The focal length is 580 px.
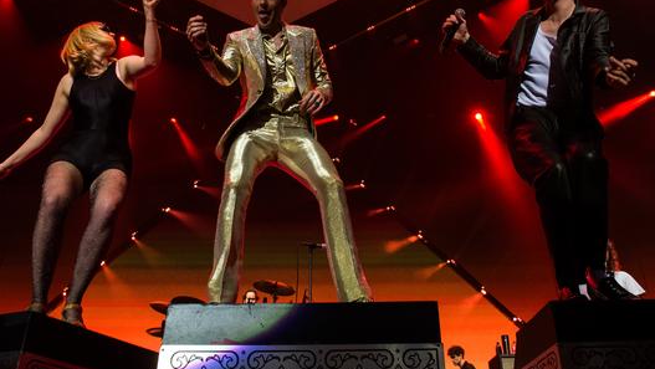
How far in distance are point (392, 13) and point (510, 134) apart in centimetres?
600

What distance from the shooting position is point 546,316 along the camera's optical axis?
7.98 ft

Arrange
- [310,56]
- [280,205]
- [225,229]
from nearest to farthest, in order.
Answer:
[225,229]
[310,56]
[280,205]

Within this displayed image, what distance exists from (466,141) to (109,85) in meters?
7.38

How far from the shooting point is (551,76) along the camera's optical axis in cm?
308

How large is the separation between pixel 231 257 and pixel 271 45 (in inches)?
53.3

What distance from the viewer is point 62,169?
3209 mm

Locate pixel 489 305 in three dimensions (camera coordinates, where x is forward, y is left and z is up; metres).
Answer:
(9.87, -2.73, -2.03)

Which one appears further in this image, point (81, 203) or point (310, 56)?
point (81, 203)

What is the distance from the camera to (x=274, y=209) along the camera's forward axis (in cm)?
999

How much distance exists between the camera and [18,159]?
343 cm

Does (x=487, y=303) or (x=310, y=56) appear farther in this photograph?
(x=487, y=303)

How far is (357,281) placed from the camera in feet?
8.93

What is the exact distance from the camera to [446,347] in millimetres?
9968

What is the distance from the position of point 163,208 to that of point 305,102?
7.36 m

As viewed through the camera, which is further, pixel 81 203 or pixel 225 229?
pixel 81 203

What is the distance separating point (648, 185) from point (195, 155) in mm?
7421

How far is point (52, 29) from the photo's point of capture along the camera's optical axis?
8.52m

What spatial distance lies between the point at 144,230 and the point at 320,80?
23.7 feet

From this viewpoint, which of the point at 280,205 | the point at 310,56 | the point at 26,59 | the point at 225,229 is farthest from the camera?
the point at 280,205

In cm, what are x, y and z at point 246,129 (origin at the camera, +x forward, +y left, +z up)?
(318, 45, 30)

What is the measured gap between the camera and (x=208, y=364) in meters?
2.38

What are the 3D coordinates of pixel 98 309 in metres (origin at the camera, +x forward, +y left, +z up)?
(9.39, 3.69, -2.02)
